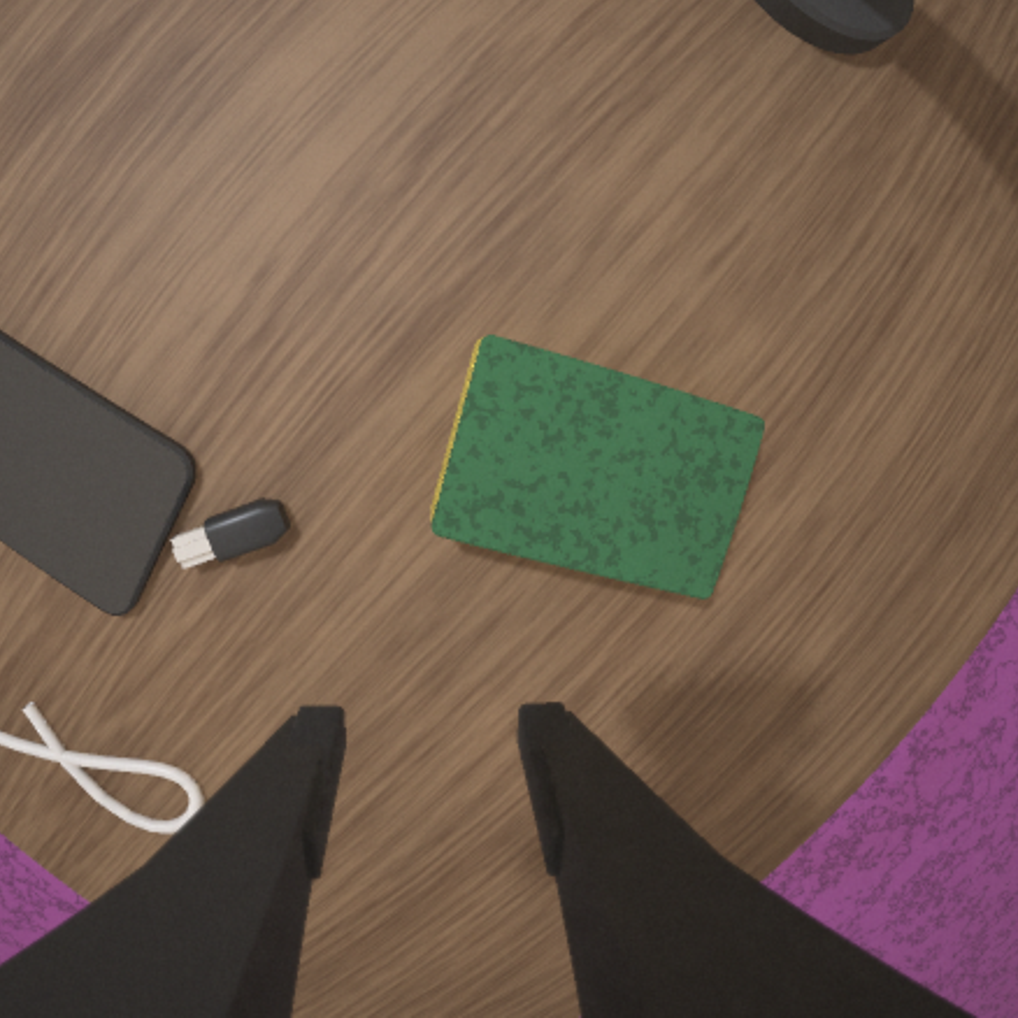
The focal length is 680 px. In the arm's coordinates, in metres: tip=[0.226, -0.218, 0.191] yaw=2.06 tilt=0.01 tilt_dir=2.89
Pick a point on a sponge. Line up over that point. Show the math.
Sponge: at (593, 470)
Where the gripper would land: (426, 524)
Error right in the image ≈ 0.053 m
Error up in the image ≈ 0.023 m
Image right, in the arm's axes = (cos(yaw), sin(yaw)) = (cos(2.06), sin(2.06)) = (-0.470, 0.883)
Image up, in the arm's axes = (-sin(yaw), cos(yaw)) = (-0.883, -0.470)
Move = error right · image right + error up · image up = 0.053 · (-0.470, 0.883) + 0.023 · (-0.883, -0.470) = (-0.045, 0.036) m
Goal = tip + move = (0.226, -0.218) + (-0.045, 0.036) = (0.181, -0.182) m
Distance to move = √((-0.045)² + 0.036²) = 0.058 m
Lined up before moving (within 0.02 m)? 0.058 ≥ 0.02, so no
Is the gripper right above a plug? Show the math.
Plug: at (233, 533)
Where the gripper would land: (426, 524)
Error right in the image ≈ -0.067 m
Error up in the image ≈ -0.001 m
Image right, in the arm's axes = (cos(yaw), sin(yaw)) = (cos(2.06), sin(2.06)) = (-0.470, 0.883)
Image up, in the arm's axes = (-sin(yaw), cos(yaw)) = (-0.883, -0.470)
Move = error right · image right + error up · image up = -0.067 · (-0.470, 0.883) + (-0.001) · (-0.883, -0.470) = (0.032, -0.059) m
Goal = tip + move = (0.226, -0.218) + (0.032, -0.059) = (0.258, -0.277) m
Distance to move = √(0.032² + (-0.059)²) = 0.067 m
Lined up (within 0.02 m)? 0.067 ≥ 0.02, so no
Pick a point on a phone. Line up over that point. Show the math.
Phone: at (29, 452)
Where the gripper would land: (426, 524)
Error right in the image ≈ -0.151 m
Error up in the image ≈ 0.028 m
Image right, in the arm's axes = (cos(yaw), sin(yaw)) = (cos(2.06), sin(2.06)) = (-0.470, 0.883)
Image up, in the arm's axes = (-sin(yaw), cos(yaw)) = (-0.883, -0.470)
Move = error right · image right + error up · image up = -0.151 · (-0.470, 0.883) + 0.028 · (-0.883, -0.470) = (0.046, -0.146) m
Goal = tip + move = (0.226, -0.218) + (0.046, -0.146) = (0.272, -0.364) m
Distance to move = √(0.046² + (-0.146)²) = 0.153 m
Lined up before moving (within 0.02 m)? 0.153 ≥ 0.02, so no
